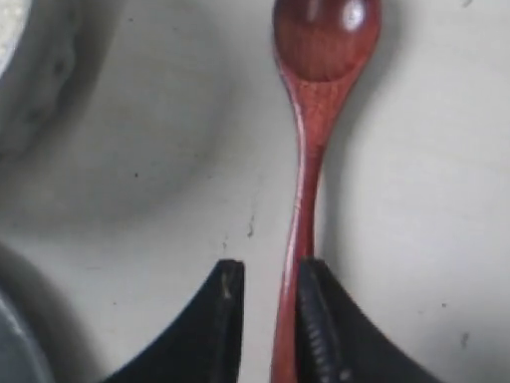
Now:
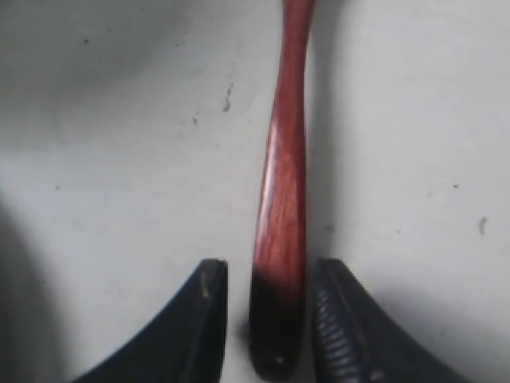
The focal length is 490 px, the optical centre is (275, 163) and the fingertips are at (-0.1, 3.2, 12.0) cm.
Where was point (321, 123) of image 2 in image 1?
[330, 246]
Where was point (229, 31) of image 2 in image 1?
[252, 166]
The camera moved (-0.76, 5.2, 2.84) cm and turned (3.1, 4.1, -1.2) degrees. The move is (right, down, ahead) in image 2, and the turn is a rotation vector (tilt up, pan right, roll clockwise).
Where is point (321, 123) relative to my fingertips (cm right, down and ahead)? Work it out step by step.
Match in image 1: (330, 246)
Lens distortion: small
Corrected for the turn = (330, 246) rotated by (-3.1, -4.1, 1.2) degrees = (293, 274)
Shift in y = 274 − 123 = 151 px
Pixels from centre = 274 − 163 = 111 px
Depth = (focal length × move down − pixels from centre × move ahead) / shift = (490 × 5.2 − 111 × 2.84) / 151 = (2548 − 315.24) / 151 = 2232.76 / 151 = 14.8 cm
Right of the camera = (x − centre x) × depth / focal length = (321 − 275) × 14.8 / 490 = 1.4 cm
Down from the camera = (y − centre y) × depth / focal length = (123 − 163) × 14.8 / 490 = -1.2 cm
Offset = (right, down, depth) − fingertips = (1.4, -1.2, 14.8) − (-0.1, 3.2, 12.0) = (1.5, -4.4, 2.8) cm
Is that point where the fingertips would close? no
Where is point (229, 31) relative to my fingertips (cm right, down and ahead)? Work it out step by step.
Match in image 1: (252, 166)
Lens distortion: small
Corrected for the turn = (252, 166) rotated by (-3.1, -4.1, 1.2) degrees = (216, 192)
Shift in y = 192 − 31 = 161 px
Pixels from centre = 192 − 163 = 29 px
Depth = (focal length × move down − pixels from centre × move ahead) / shift = (490 × 5.2 − 29 × 2.84) / 161 = (2548 − 82.36) / 161 = 2465.64 / 161 = 15.3 cm
Right of the camera = (x − centre x) × depth / focal length = (229 − 275) × 15.3 / 490 = -1.4 cm
Down from the camera = (y − centre y) × depth / focal length = (31 − 163) × 15.3 / 490 = -4.1 cm
Offset = (right, down, depth) − fingertips = (-1.4, -4.1, 15.3) − (-0.1, 3.2, 12.0) = (-1.3, -7.3, 3.3) cm
Is that point where the fingertips would close? no
